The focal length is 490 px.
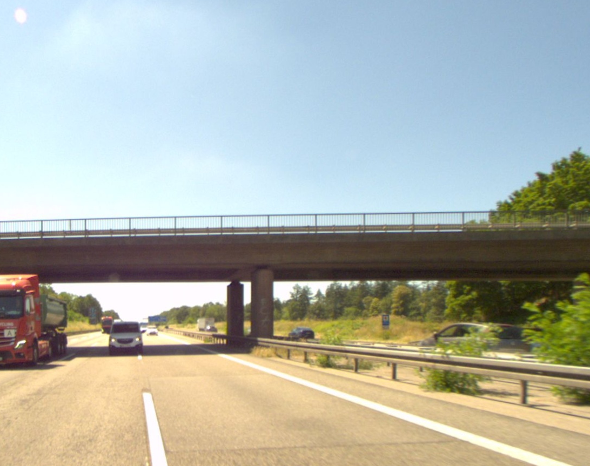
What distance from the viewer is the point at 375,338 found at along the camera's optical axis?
64.5 metres

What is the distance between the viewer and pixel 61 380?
13185 millimetres

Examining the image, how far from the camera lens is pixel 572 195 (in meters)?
53.1

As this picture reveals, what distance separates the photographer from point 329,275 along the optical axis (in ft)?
121

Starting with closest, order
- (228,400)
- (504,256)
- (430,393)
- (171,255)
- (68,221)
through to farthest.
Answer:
(228,400) < (430,393) < (68,221) < (171,255) < (504,256)

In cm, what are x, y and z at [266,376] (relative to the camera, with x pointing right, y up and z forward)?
(-87, -431, 1505)

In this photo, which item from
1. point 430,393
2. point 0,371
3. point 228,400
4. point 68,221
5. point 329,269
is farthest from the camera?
point 329,269

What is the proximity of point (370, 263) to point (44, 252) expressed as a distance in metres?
18.3

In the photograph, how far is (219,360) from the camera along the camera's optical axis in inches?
836

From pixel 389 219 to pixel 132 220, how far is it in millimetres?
13219

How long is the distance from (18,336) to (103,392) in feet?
25.5

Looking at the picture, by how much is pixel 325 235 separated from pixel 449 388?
53.9ft

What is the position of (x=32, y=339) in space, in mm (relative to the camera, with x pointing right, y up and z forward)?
(-9931, -3819, 16747)

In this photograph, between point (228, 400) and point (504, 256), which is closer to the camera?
point (228, 400)

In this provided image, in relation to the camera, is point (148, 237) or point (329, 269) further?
point (329, 269)

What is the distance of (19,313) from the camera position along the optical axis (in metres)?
16.3

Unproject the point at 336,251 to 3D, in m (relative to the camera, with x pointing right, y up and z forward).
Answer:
(1.94, -1.11, 29.31)

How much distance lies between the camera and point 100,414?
8028 mm

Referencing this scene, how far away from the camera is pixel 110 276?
33.6m

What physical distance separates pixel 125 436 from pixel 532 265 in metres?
36.4

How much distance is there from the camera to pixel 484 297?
55.7 metres

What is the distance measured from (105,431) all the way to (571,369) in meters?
8.19

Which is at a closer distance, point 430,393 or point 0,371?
point 430,393
